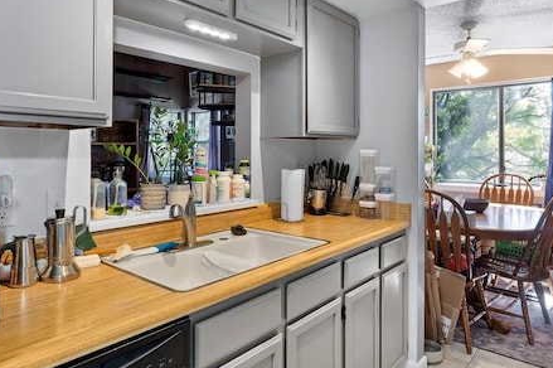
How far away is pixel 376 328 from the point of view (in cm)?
210

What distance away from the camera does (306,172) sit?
2.67 m

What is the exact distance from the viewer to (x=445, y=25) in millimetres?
3483

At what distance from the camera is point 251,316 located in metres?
1.35

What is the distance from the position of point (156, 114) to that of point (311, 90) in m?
0.90

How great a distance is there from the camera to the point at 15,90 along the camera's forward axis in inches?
38.9

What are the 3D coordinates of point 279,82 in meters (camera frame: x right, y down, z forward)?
(0.01, -0.58, 2.23)

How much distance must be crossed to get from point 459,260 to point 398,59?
144 centimetres

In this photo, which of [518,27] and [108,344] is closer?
[108,344]

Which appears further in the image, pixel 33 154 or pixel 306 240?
pixel 306 240

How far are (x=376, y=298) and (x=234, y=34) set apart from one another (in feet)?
4.80

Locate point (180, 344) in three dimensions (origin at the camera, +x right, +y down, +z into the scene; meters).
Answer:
(-0.26, 0.43, 1.10)

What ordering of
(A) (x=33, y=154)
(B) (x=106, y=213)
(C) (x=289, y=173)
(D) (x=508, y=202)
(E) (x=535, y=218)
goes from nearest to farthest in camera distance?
1. (A) (x=33, y=154)
2. (B) (x=106, y=213)
3. (C) (x=289, y=173)
4. (E) (x=535, y=218)
5. (D) (x=508, y=202)

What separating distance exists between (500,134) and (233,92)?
3837mm

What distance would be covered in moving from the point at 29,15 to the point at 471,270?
10.3 ft

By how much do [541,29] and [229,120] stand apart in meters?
3.10

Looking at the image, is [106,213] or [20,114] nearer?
[20,114]

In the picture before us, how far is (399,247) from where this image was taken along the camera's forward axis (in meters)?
2.33

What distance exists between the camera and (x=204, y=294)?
1179 millimetres

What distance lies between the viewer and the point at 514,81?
15.1ft

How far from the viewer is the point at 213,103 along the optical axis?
2524 mm

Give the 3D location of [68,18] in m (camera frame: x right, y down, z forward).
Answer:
(-0.60, -0.48, 1.08)

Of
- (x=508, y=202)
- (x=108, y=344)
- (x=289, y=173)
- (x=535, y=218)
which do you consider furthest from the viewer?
(x=508, y=202)
